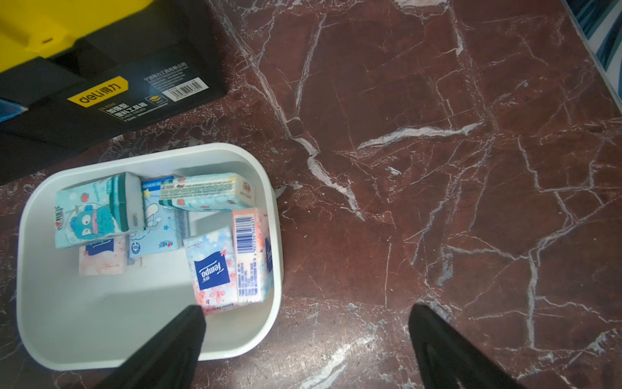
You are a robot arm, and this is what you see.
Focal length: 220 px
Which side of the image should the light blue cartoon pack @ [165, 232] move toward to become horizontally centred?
right

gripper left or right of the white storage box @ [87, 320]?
right

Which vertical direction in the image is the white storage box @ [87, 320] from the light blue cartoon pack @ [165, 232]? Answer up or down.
down

